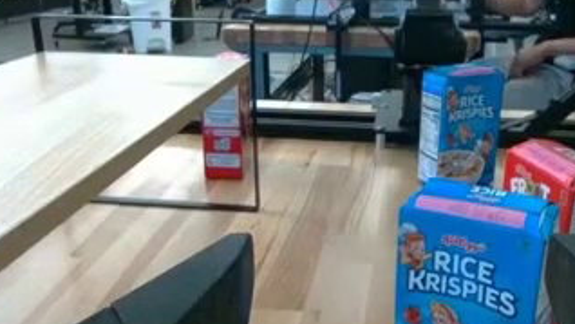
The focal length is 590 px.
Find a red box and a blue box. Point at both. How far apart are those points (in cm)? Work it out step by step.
Red box: pixel (232, 122), depth ≈ 63.2 cm
Blue box: pixel (472, 310), depth ≈ 29.4 cm
Offset across the image ≈ 22.4 cm
Depth offset = 63.2 - 29.4 = 33.8 cm
Straight-line distance = √(offset across the image² + depth offset²) = √(22.4² + 33.8²) = 40.5 cm
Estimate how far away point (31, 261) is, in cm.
47.8
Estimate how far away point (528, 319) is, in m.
0.281
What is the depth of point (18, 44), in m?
5.064
